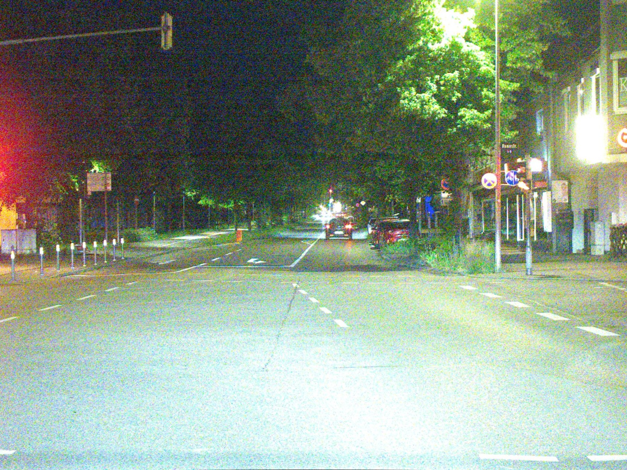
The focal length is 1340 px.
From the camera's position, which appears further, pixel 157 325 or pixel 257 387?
pixel 157 325

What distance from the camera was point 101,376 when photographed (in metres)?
12.6

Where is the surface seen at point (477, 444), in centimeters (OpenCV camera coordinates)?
(111, 140, 906)

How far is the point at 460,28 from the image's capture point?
3817 cm

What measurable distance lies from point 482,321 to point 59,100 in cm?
3944

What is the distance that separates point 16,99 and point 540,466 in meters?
51.7

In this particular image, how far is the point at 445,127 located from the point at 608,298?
1491 centimetres

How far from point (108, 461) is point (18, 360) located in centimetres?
595

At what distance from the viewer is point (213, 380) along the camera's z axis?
12.5m

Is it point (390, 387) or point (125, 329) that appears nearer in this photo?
point (390, 387)

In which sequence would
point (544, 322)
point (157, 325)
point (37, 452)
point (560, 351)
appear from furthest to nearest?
1. point (544, 322)
2. point (157, 325)
3. point (560, 351)
4. point (37, 452)

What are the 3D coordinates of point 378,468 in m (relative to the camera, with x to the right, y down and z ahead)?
(0.39, 1.39, 8.06)

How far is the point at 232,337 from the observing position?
17.1 meters

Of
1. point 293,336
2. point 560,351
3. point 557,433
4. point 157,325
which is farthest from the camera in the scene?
point 157,325

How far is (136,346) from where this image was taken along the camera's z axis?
51.6 ft

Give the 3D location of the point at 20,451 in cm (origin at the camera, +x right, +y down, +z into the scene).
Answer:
(-189, 139, 865)

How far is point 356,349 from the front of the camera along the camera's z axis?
1561cm

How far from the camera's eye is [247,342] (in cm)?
1640

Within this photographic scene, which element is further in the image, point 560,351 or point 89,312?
point 89,312

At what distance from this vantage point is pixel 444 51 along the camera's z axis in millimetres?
38371

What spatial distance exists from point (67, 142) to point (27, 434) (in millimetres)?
49394

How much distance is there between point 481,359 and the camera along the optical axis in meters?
14.7

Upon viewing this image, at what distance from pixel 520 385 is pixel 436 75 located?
2699cm
